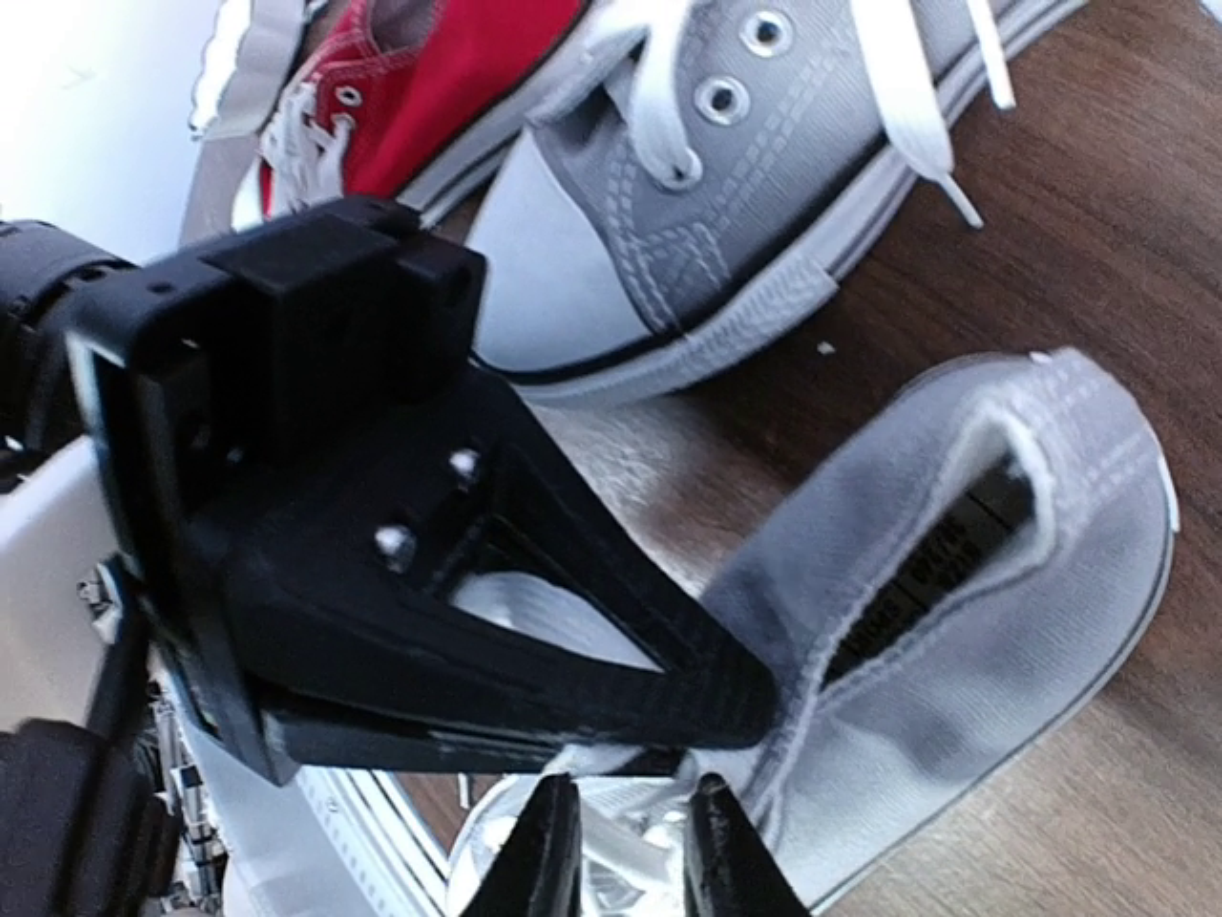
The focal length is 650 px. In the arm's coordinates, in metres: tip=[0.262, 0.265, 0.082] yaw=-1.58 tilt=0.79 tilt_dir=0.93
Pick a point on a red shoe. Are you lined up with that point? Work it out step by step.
Red shoe: at (405, 109)
Going straight down, the gripper lands at: (638, 797)
Gap right in the image ≈ -0.112 m
Gap up in the image ≈ 0.172 m
Image right, in the arm's axes = (cos(yaw), sin(yaw)) = (cos(-1.58), sin(-1.58)) = (-0.009, -1.000)
Image up, in the arm's axes = (-sin(yaw), cos(yaw)) = (1.000, -0.009)
Move = gap right × image right + gap up × image up = -0.112 × (-0.009, -1.000) + 0.172 × (1.000, -0.009) = (0.173, 0.110) m
Goal = tip + move = (0.262, 0.265) + (0.173, 0.110) = (0.435, 0.375) m
Distance to move = √(0.173² + 0.110²) = 0.205 m
Lined up (within 0.02 m)? 0.205 ≥ 0.02, so no
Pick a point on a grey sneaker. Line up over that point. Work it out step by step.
Grey sneaker: at (1033, 593)
Going straight down, the gripper lands at: (638, 797)
Gap right in the image ≈ 0.054 m
Gap up in the image ≈ 0.031 m
Image right, in the arm's axes = (cos(yaw), sin(yaw)) = (cos(-1.58), sin(-1.58)) = (-0.009, -1.000)
Image up, in the arm's axes = (-sin(yaw), cos(yaw)) = (1.000, -0.009)
Move = gap right × image right + gap up × image up = 0.054 × (-0.009, -1.000) + 0.031 × (1.000, -0.009) = (0.031, -0.054) m
Goal = tip + move = (0.262, 0.265) + (0.031, -0.054) = (0.293, 0.211) m
Distance to move = √(0.031² + (-0.054)²) = 0.062 m
Lined up before moving (within 0.02 m)? 0.062 ≥ 0.02, so no
